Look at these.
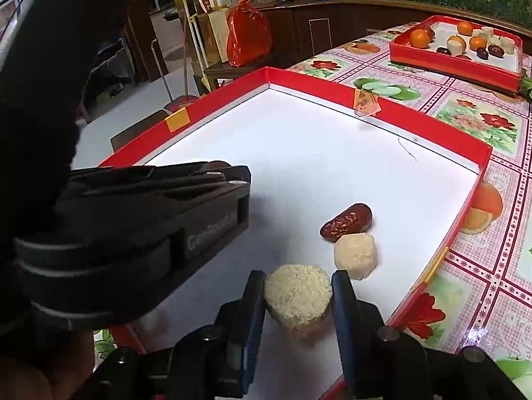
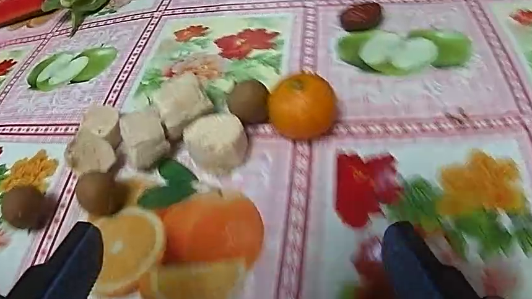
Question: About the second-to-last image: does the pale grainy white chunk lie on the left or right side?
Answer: right

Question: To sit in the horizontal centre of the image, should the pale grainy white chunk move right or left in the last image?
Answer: right

